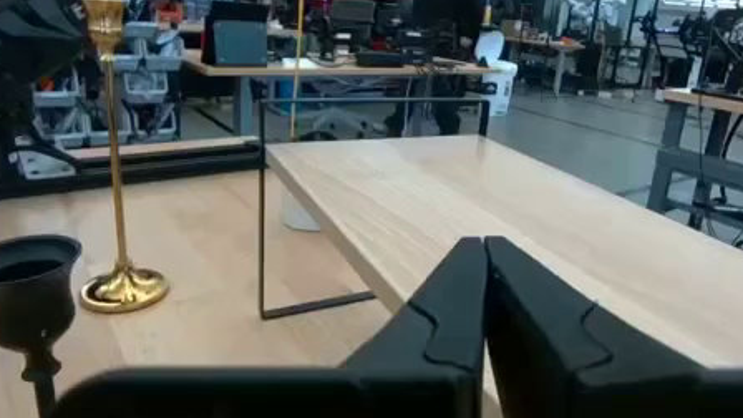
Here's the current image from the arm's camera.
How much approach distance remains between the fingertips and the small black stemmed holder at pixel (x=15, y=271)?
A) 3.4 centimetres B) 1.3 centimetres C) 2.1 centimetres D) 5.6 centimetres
D) 5.6 centimetres
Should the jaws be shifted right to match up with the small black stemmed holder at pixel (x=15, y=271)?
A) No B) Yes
A) No
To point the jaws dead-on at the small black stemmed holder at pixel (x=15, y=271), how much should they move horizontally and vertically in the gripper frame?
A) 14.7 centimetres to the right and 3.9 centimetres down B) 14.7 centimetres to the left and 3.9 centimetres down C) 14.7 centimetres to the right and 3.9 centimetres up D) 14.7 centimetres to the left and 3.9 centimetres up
B) 14.7 centimetres to the left and 3.9 centimetres down
